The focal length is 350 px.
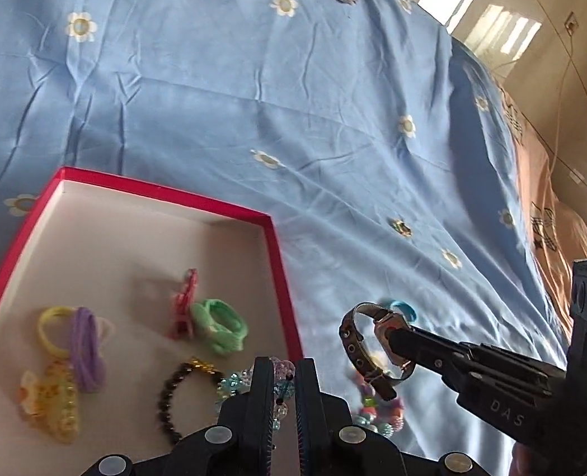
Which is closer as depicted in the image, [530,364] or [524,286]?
[530,364]

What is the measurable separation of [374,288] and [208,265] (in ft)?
0.60

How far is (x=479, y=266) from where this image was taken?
2.063 feet

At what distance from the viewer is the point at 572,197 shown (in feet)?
4.16

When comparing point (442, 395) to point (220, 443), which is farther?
point (442, 395)

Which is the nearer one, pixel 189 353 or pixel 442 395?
pixel 189 353

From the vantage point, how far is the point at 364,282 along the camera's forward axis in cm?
37.0

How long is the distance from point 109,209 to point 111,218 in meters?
0.01

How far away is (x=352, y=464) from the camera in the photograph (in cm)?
6.4

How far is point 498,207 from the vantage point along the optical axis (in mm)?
687

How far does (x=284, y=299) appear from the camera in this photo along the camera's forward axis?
26.8 centimetres

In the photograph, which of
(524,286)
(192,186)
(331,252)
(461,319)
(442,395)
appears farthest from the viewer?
(524,286)

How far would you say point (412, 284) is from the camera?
396mm

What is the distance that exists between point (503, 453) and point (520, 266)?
53.3cm

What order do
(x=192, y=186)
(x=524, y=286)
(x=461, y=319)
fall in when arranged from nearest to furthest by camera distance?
(x=192, y=186), (x=461, y=319), (x=524, y=286)

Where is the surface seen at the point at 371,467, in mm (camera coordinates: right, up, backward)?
(17, -47, -59)

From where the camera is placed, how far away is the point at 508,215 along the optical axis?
679 millimetres

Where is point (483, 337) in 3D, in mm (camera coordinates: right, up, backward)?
(254, -124, -396)

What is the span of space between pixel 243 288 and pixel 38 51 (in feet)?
1.32

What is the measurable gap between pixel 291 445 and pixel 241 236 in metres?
0.20

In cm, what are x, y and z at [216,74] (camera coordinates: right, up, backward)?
(-11.0, 24.7, -46.5)

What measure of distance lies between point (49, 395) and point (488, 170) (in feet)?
2.80

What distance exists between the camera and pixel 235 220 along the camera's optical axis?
1.101ft
